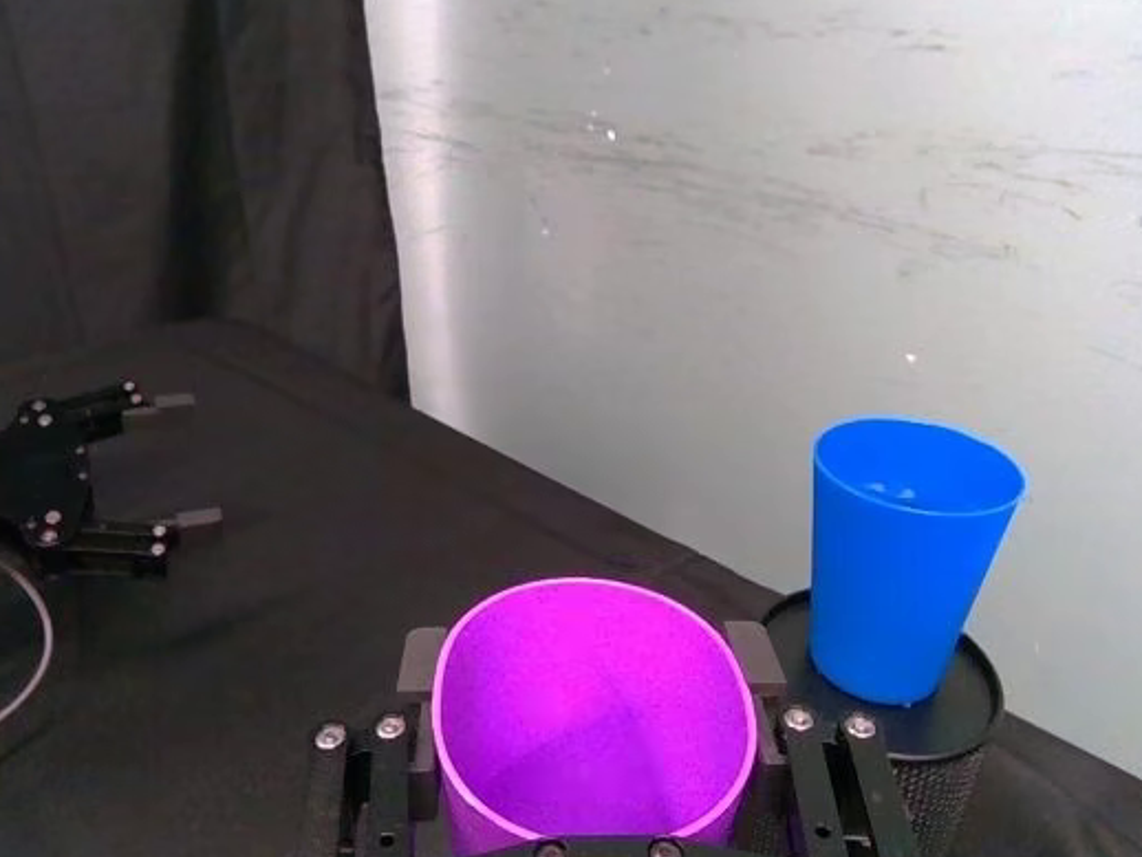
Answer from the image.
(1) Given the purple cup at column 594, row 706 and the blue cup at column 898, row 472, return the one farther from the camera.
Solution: The blue cup.
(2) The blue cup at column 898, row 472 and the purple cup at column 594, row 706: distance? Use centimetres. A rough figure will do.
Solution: Roughly 19 centimetres.
